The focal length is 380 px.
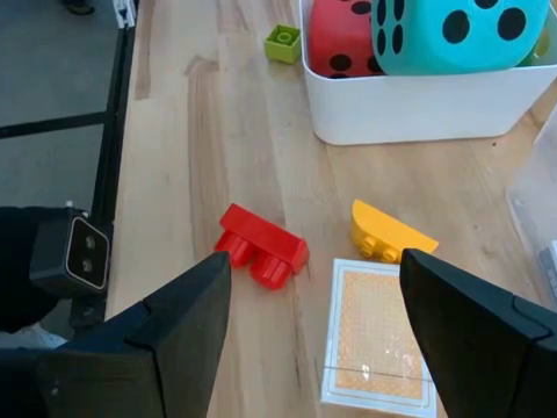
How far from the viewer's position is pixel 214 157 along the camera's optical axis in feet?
1.11

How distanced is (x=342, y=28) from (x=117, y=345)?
0.28 metres

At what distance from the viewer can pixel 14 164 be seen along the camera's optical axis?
1.47 m

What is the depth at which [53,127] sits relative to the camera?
155.2cm

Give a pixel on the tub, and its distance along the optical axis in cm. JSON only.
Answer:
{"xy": [429, 110], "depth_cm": 28.9}

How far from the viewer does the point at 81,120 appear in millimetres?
1558

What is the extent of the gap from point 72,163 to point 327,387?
1.49m

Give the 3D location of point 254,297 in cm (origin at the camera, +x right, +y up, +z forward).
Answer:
(-1.7, -6.3, 27.2)

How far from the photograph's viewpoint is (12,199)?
138.0 centimetres

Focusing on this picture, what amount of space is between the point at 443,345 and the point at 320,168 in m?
0.25

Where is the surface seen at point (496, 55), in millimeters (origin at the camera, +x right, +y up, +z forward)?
(123, 87, 209)

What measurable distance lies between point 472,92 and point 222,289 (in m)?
0.26

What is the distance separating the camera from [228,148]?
0.34 metres

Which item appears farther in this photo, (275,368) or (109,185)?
(109,185)

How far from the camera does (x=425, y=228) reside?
0.945 feet

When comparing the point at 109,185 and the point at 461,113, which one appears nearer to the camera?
the point at 461,113

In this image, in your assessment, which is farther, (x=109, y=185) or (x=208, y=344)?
(x=109, y=185)

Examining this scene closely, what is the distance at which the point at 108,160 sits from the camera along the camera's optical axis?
347mm
